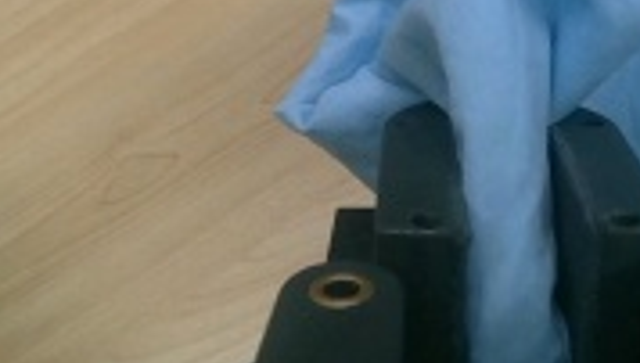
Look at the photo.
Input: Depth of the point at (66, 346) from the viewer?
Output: 0.273 metres
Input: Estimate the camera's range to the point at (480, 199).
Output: 0.088 metres
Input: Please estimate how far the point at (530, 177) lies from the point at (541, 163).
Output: 0.003 metres
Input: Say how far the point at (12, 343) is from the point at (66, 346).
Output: 0.018 metres
